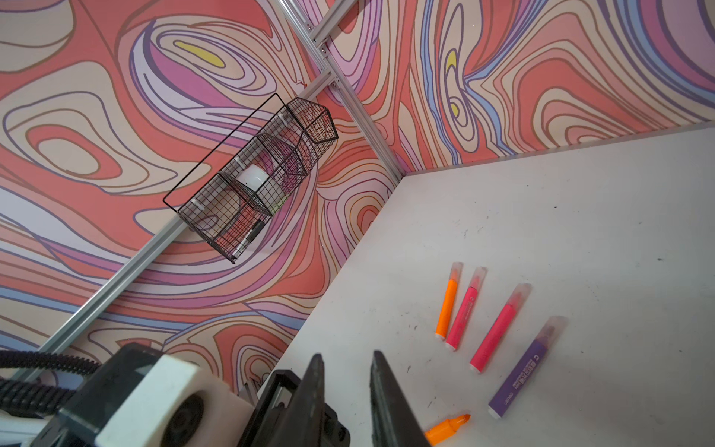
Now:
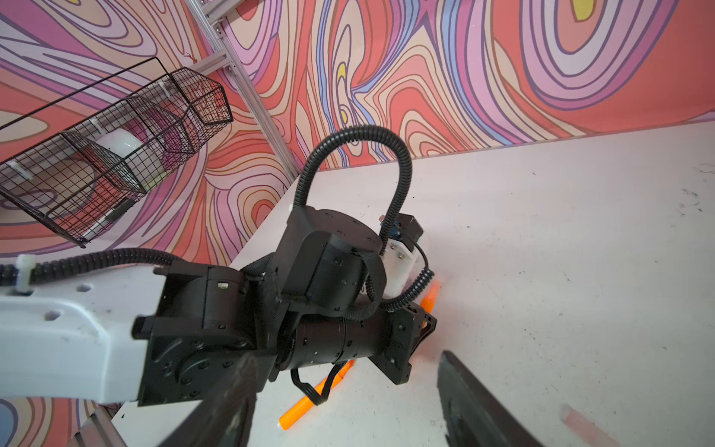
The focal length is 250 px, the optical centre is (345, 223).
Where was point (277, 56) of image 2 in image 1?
[379, 59]
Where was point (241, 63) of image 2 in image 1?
[344, 76]
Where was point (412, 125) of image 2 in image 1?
[554, 107]
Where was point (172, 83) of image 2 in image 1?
[288, 112]
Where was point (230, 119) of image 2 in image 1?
[336, 136]
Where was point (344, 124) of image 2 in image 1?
[455, 118]
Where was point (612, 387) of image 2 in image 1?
out of view
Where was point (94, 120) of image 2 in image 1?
[237, 158]
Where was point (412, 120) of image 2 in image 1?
[553, 101]
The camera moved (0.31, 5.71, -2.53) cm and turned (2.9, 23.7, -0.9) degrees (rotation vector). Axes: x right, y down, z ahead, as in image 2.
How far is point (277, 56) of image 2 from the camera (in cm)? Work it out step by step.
Same point in image 1: (379, 59)
Lens distortion: small, but non-square pixels can throw off triangulation
Estimated depth ≈ 66.2 cm
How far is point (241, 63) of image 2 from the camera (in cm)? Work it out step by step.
Same point in image 1: (344, 76)
Lens distortion: small, but non-square pixels can throw off triangulation
Estimated depth ≈ 72.1 cm
